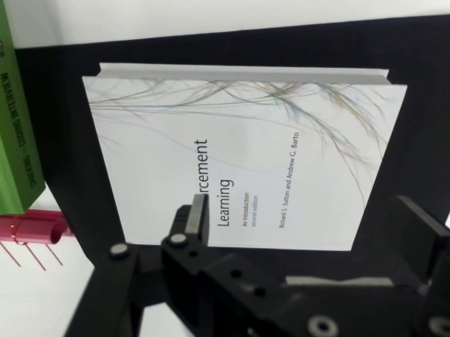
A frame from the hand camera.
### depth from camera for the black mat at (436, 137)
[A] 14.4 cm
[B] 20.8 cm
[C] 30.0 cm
[C]

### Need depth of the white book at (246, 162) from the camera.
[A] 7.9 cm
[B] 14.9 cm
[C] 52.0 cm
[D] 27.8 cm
[D]

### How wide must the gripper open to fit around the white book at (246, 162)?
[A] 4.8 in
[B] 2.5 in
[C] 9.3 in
[C]

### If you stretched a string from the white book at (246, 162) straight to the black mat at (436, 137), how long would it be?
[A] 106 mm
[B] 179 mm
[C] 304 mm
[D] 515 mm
[B]

